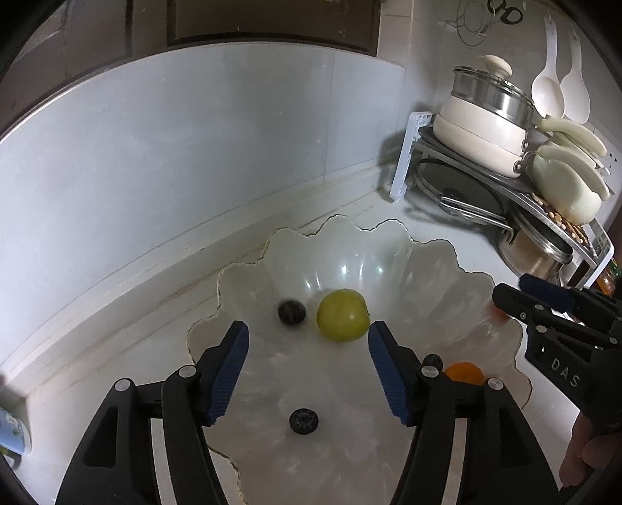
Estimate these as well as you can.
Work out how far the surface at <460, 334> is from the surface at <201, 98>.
33.5 centimeters.
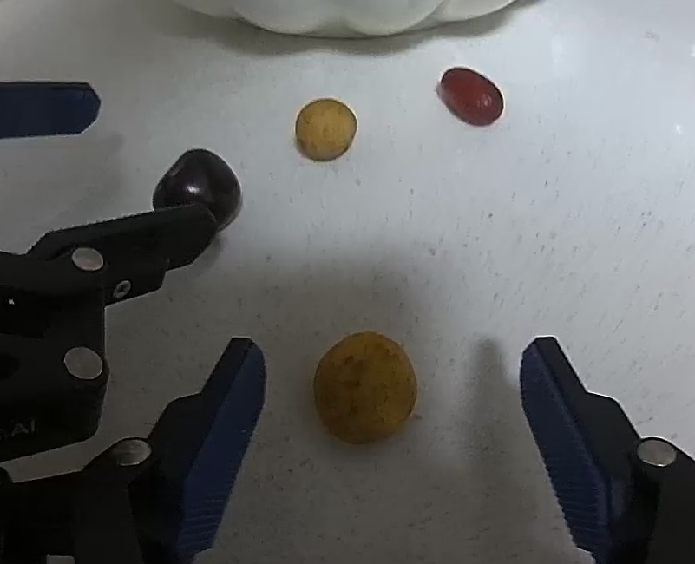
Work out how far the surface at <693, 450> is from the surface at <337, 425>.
10.1 centimeters.
